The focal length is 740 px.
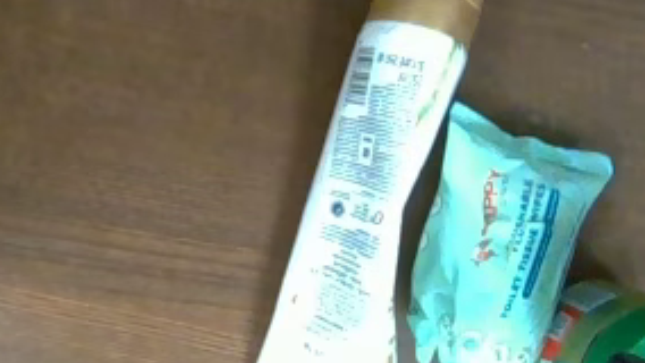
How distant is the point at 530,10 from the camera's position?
14.61 inches

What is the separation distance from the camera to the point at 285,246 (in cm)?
35.9

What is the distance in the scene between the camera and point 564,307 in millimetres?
353

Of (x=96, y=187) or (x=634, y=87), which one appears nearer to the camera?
(x=96, y=187)

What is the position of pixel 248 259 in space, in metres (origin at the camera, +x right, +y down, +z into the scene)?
(-0.037, 0.037, 0.357)

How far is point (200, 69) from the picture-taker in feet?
1.15

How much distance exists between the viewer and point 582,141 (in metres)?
0.38

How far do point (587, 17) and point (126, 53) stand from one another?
227 mm

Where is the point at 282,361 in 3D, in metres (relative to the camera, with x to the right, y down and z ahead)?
(-0.019, 0.082, 0.342)

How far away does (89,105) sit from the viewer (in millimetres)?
343

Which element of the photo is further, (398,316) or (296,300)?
(398,316)

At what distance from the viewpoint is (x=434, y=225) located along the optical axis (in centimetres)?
34.9

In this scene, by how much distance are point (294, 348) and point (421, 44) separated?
0.15 meters

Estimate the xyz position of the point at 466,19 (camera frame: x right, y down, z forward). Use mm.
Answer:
(60, -70, 320)

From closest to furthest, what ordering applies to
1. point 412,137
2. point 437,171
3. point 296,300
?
point 412,137
point 296,300
point 437,171

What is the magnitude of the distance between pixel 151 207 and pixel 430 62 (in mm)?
146

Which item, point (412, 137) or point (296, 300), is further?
point (296, 300)

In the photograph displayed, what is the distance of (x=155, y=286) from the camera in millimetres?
351

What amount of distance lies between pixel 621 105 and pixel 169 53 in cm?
22.3

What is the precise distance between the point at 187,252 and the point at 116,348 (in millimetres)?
57

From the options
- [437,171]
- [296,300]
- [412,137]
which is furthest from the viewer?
[437,171]

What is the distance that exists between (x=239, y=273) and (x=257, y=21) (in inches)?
4.80

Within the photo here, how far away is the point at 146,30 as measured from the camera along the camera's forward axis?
1.131 ft
